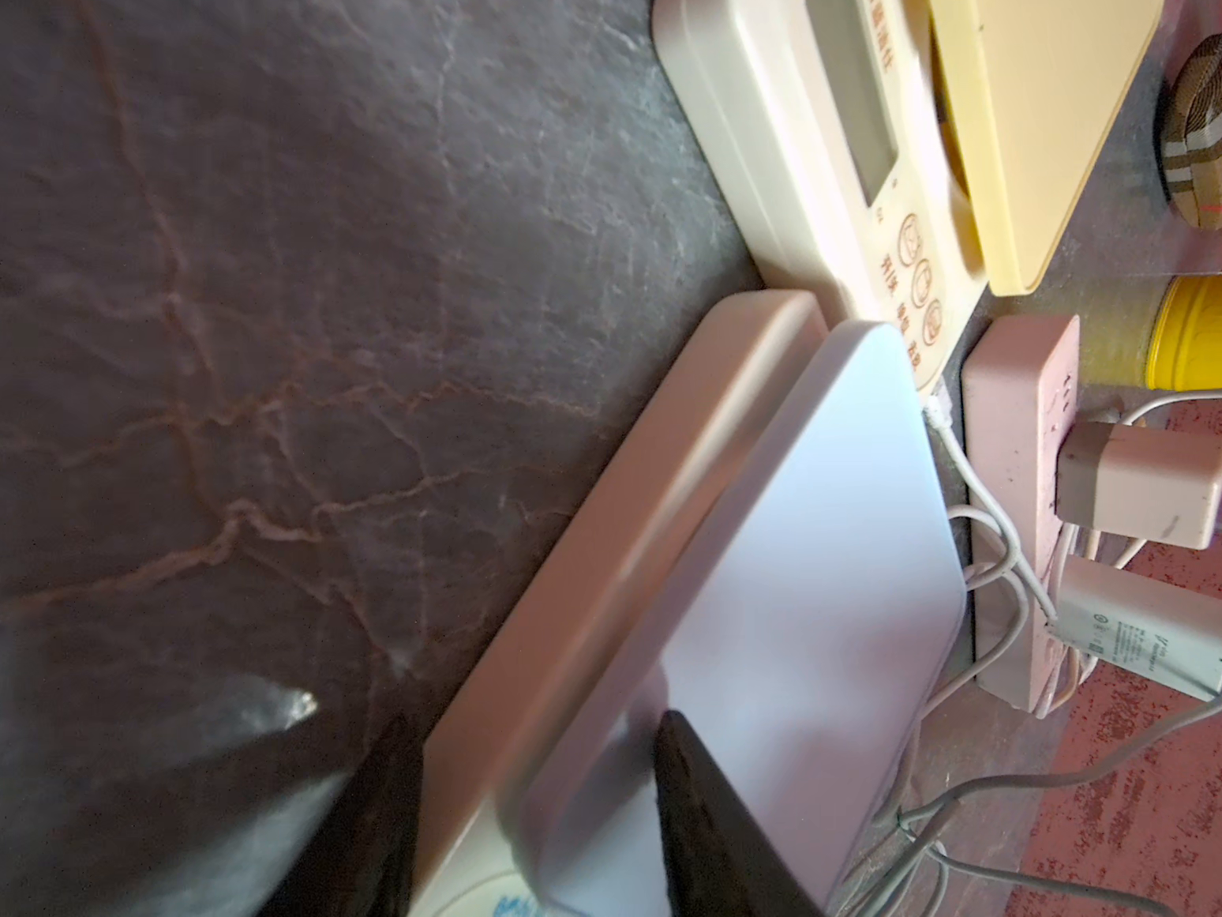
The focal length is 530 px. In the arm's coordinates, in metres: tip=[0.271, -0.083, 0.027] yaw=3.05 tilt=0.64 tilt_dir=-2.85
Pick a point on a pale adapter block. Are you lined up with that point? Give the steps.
Pale adapter block: at (1140, 477)
Where the gripper would land if it went straight down: (537, 740)
Gap right in the picture ≈ 0.267 m
Gap up in the picture ≈ 0.007 m
Picture right, in the arm's axes = (cos(yaw), sin(yaw)) = (cos(3.05), sin(3.05)) = (-0.996, 0.091)
Picture up, in the arm's axes = (-sin(yaw), cos(yaw)) = (-0.091, -0.996)
Move = gap right · picture right + gap up · picture up = 0.267 · (-0.996, 0.091) + 0.007 · (-0.091, -0.996) = (-0.267, 0.017) m
New position = tip + move = (0.271, -0.083) + (-0.267, 0.017) = (0.004, -0.066) m
Length of the move = √((-0.267)² + 0.017²) = 0.268 m
Lined up (within 0.02 m)? 0.268 ≥ 0.02, so no
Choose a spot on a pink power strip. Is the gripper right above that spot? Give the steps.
Pink power strip: at (1025, 362)
Where the gripper would land if it went straight down: (537, 740)
Gap right in the picture ≈ 0.230 m
Gap up in the picture ≈ 0.049 m
Picture right, in the arm's axes = (cos(yaw), sin(yaw)) = (cos(3.05), sin(3.05)) = (-0.996, 0.091)
Picture up, in the arm's axes = (-sin(yaw), cos(yaw)) = (-0.091, -0.996)
Move = gap right · picture right + gap up · picture up = 0.230 · (-0.996, 0.091) + 0.049 · (-0.091, -0.996) = (-0.234, -0.028) m
New position = tip + move = (0.271, -0.083) + (-0.234, -0.028) = (0.037, -0.111) m
Length of the move = √((-0.234)² + (-0.028)²) = 0.236 m
Lined up (within 0.02 m)? 0.236 ≥ 0.02, so no
